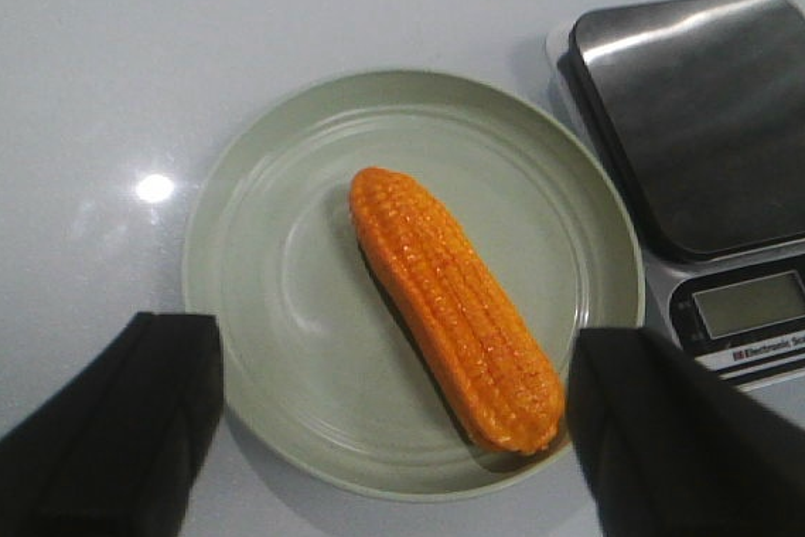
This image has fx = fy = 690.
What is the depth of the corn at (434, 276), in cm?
28.0
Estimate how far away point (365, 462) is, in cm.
27.1
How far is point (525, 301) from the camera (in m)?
0.318
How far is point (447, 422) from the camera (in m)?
0.286
